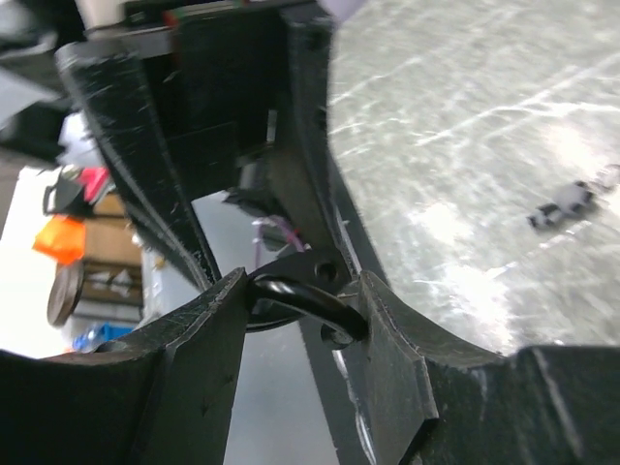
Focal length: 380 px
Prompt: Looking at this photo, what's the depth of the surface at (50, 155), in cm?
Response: 41.3 centimeters

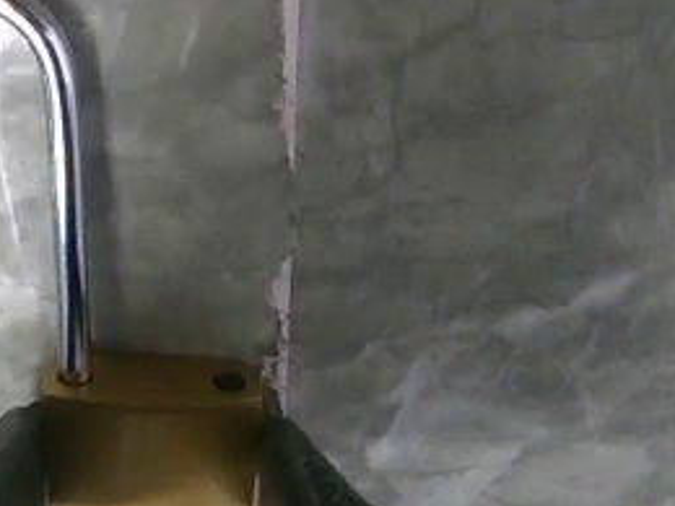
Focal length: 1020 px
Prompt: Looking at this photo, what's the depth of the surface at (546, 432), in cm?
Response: 15.2 centimeters

